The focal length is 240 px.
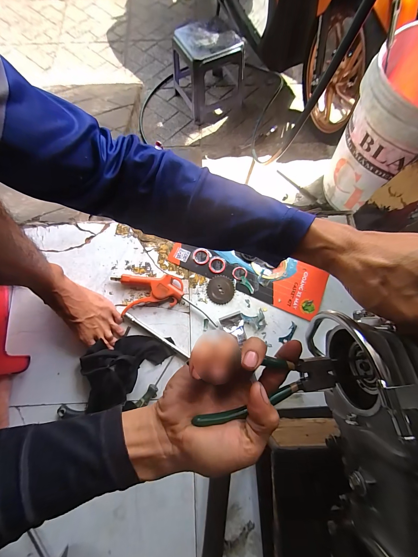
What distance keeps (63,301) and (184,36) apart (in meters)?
1.259

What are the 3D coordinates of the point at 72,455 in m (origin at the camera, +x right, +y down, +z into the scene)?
(-0.118, 0.153, 0.205)

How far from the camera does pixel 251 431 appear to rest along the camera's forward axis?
0.195 metres

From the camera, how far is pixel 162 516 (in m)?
0.434

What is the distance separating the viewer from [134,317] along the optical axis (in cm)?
51.9

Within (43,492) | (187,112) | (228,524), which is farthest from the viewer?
(187,112)

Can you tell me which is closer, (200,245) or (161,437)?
(161,437)

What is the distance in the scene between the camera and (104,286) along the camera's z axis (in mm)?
543

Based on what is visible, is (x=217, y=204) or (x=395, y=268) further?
(x=217, y=204)

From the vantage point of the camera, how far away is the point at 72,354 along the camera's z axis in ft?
1.658

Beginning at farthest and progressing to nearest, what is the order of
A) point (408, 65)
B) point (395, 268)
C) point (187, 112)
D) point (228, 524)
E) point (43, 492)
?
point (187, 112)
point (408, 65)
point (228, 524)
point (43, 492)
point (395, 268)

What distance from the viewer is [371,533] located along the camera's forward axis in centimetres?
20.2

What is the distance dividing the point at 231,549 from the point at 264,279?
499 mm

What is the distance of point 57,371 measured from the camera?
49.9 cm

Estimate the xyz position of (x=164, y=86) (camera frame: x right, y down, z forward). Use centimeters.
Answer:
(-23.9, -102.6, 127.3)

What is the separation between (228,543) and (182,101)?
1.641 m

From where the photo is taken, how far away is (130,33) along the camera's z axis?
147.6 centimetres

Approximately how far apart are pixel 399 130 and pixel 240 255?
0.386 m

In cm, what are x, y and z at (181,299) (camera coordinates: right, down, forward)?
(-6.1, 4.7, 53.1)

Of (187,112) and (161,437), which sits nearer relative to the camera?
(161,437)

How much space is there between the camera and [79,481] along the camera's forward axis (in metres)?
0.201

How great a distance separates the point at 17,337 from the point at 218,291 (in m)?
0.448

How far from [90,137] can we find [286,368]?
10.46 inches
